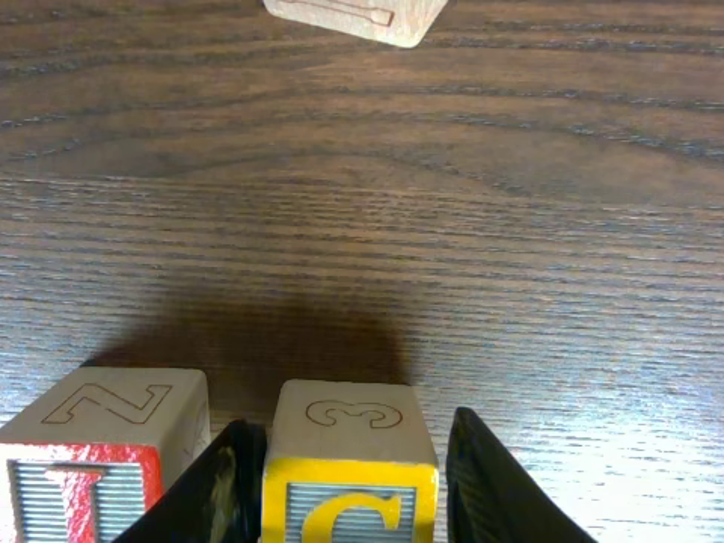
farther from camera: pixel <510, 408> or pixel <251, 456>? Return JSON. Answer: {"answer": "pixel <510, 408>"}
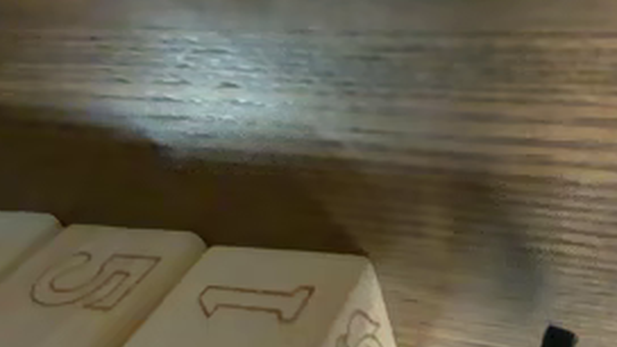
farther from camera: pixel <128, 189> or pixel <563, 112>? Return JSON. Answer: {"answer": "pixel <128, 189>"}
